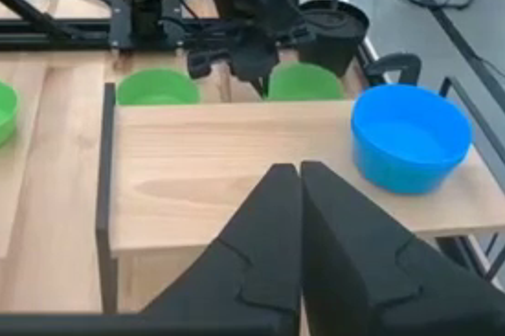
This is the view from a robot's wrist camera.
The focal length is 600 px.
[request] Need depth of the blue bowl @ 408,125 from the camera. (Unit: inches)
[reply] About 24.8 in from the camera.
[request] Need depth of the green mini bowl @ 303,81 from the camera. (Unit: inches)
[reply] About 32.4 in from the camera.
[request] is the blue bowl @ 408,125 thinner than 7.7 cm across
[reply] no
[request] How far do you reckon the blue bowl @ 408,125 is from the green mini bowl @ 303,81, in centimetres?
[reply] It comes to 21.8 cm.
